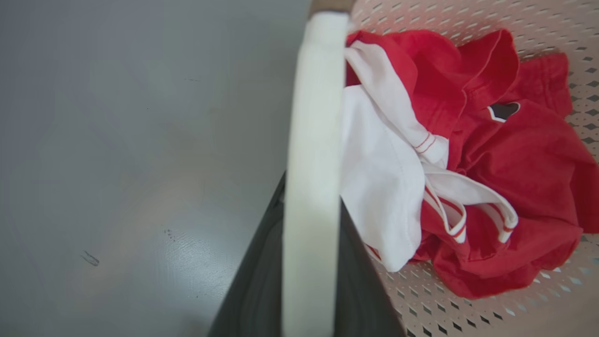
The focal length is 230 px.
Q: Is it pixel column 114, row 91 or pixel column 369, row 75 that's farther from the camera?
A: Pixel column 114, row 91.
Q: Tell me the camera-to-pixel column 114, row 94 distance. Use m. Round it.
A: 0.23 metres.
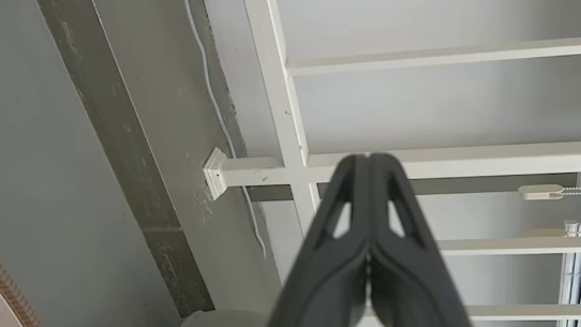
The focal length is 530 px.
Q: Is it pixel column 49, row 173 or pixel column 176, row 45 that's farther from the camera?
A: Pixel column 176, row 45.
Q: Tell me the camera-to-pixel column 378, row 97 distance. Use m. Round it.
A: 1.10 metres.
